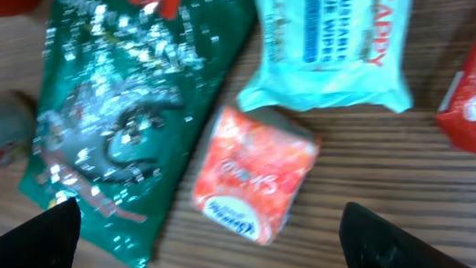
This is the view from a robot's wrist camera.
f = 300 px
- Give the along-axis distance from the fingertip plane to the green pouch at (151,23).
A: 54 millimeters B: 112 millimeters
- B
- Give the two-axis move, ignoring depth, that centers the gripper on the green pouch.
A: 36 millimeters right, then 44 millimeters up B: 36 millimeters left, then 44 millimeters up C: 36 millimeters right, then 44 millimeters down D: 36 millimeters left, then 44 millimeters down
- B
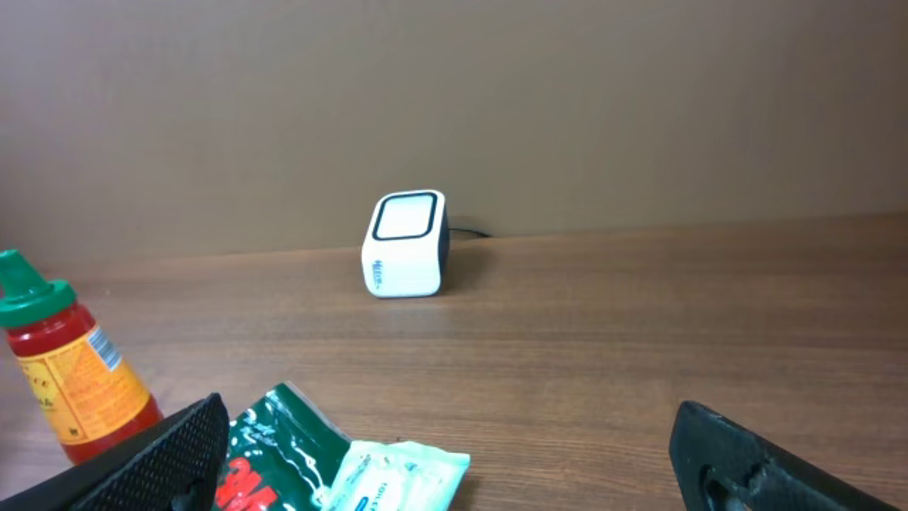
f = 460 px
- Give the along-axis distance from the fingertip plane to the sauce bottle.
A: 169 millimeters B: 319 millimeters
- A
